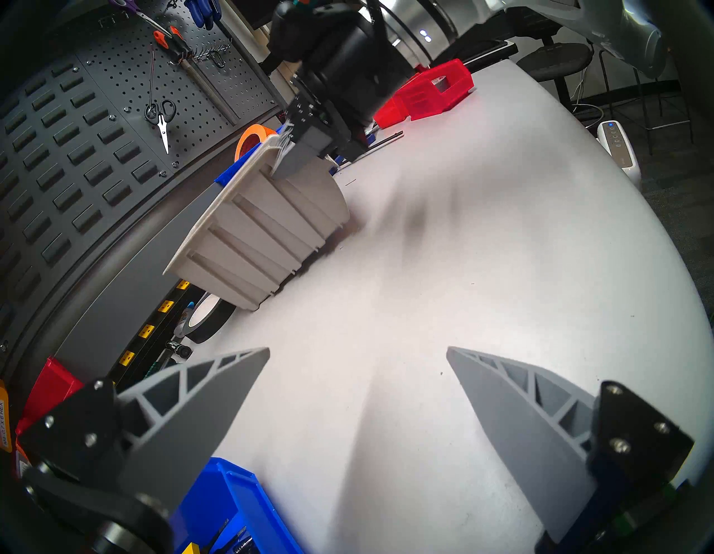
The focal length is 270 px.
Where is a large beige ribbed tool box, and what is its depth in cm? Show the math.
Position in the image: (258, 229)
Endpoints: (219, 194), (301, 265)
Apparent size = sqrt((301 - 219)**2 + (265 - 194)**2) = 108 px
True size ~ 12.8 cm
Distance = focal length * true size / apparent size = 270 * 12.8 / 108 = 32.0 cm
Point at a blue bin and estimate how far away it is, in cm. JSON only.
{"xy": [244, 495], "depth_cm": 13.8}
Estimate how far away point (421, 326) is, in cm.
19.3
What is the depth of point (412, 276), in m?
0.236
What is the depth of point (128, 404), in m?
0.056
